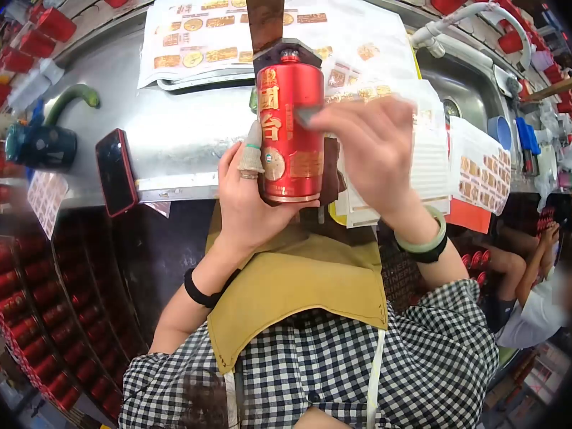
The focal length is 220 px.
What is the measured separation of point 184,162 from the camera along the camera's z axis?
0.34m

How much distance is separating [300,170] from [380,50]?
0.35 metres

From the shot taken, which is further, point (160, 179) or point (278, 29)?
point (160, 179)

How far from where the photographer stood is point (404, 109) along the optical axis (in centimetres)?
16.4

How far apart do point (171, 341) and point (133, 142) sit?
0.36m

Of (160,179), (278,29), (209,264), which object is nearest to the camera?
(278,29)

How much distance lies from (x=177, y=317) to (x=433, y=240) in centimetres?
38.6

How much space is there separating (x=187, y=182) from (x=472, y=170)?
620 mm

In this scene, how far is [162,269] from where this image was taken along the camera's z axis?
40.13 inches

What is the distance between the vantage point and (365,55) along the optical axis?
333 mm

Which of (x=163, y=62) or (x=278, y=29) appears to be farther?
(x=163, y=62)

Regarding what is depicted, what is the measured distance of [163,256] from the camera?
3.242 feet

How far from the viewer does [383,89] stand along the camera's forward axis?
1.133ft

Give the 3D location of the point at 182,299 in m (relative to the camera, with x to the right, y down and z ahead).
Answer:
(-0.166, 0.139, 0.309)

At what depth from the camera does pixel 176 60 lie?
0.31 meters

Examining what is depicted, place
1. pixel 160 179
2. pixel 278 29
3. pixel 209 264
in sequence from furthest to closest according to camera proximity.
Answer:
pixel 160 179
pixel 209 264
pixel 278 29

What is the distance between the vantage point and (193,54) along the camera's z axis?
31.4cm

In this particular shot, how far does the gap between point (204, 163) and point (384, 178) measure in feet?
0.94

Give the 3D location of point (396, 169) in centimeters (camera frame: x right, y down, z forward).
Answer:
(10.0, -4.0, 17.9)

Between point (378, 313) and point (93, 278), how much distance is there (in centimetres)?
120.5

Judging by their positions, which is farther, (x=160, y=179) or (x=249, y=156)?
(x=160, y=179)

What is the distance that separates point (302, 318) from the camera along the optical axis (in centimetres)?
21.5

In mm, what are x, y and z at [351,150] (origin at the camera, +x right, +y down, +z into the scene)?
(57, -55, 178)
